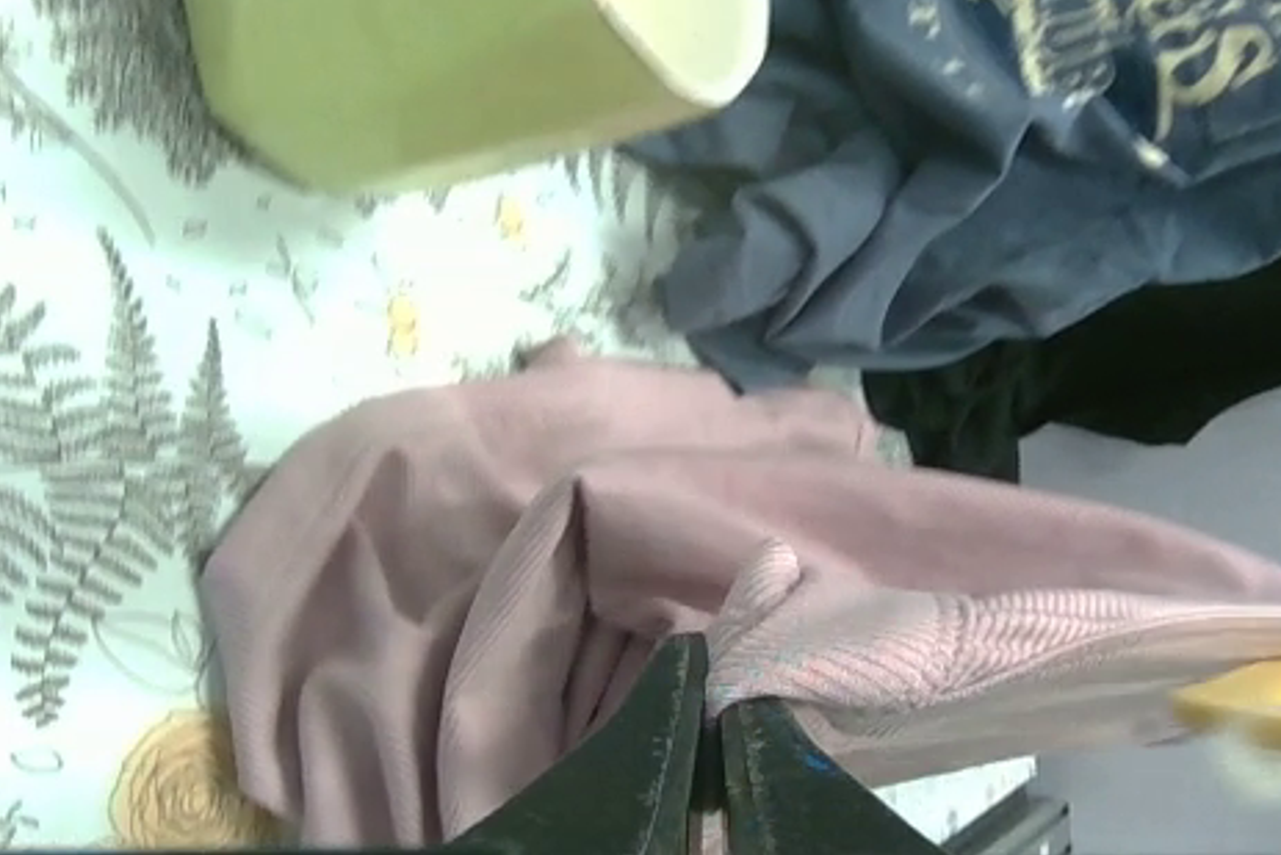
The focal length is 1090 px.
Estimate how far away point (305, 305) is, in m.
0.265
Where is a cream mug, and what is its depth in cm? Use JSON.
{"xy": [405, 29], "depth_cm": 20.4}
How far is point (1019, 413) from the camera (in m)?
0.756
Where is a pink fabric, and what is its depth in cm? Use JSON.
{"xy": [449, 582], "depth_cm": 26.4}
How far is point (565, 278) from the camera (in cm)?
35.7
